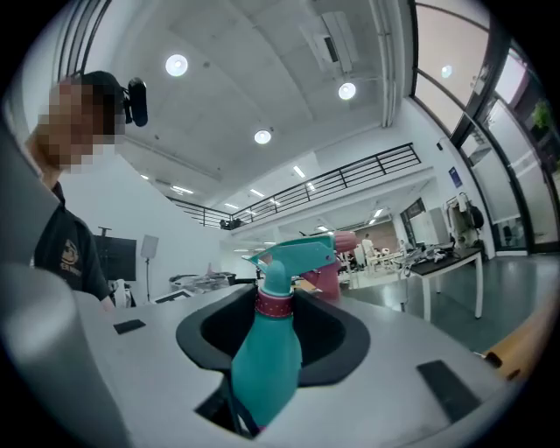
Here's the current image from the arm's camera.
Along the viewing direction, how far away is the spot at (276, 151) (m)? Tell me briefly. Roughly 4.6 m from the viewpoint.
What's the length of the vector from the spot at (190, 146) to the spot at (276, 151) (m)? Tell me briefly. Roughly 3.2 m.
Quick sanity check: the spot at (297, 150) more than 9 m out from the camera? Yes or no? No
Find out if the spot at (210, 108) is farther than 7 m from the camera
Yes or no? No
